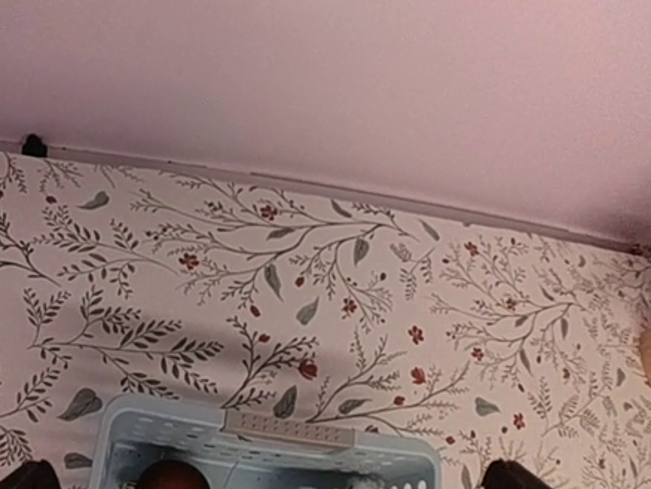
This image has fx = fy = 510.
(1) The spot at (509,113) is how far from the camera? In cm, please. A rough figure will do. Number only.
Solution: 47
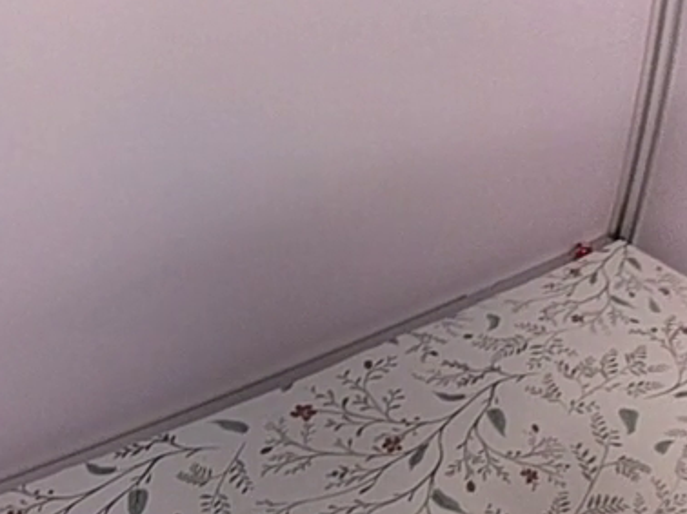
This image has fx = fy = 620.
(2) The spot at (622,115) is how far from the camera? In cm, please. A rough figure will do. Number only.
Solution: 70
